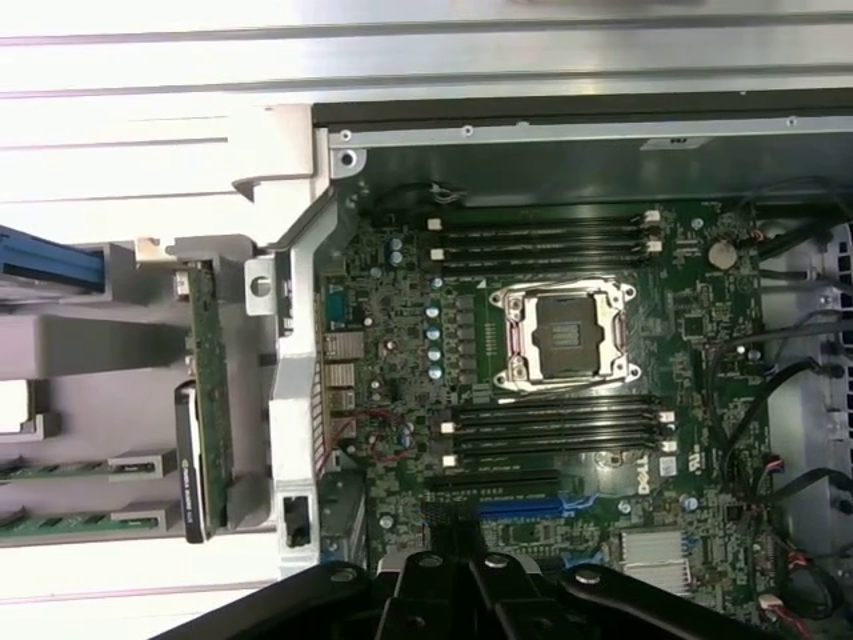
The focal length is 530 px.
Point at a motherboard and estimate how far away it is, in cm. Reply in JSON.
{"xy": [516, 352], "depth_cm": 35.8}
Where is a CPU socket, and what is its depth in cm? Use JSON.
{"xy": [567, 343], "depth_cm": 36.1}
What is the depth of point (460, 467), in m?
0.36
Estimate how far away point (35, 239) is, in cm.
28.0
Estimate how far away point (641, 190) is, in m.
0.34
